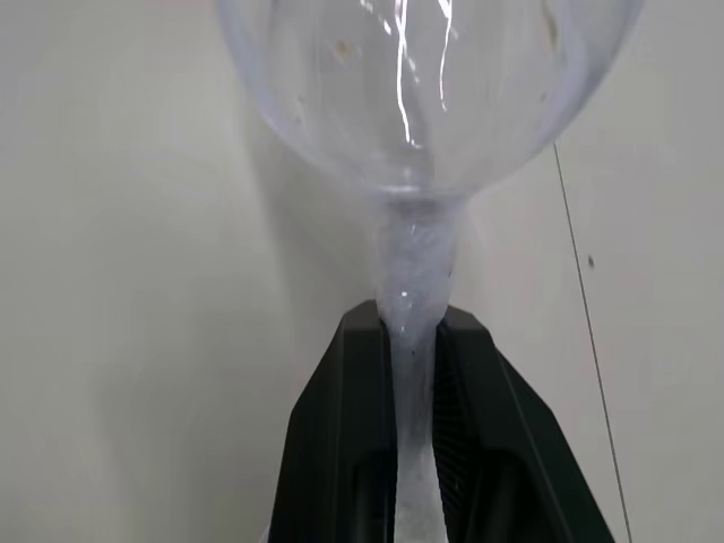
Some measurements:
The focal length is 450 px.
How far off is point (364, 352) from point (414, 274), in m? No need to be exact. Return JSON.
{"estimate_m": 0.02}
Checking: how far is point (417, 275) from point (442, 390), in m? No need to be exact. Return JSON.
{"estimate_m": 0.02}
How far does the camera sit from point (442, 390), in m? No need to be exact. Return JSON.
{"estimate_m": 0.07}
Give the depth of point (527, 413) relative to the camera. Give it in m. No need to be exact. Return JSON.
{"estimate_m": 0.06}
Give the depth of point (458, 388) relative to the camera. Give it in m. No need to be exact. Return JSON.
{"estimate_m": 0.07}
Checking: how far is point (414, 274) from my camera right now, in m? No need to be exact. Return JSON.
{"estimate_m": 0.08}
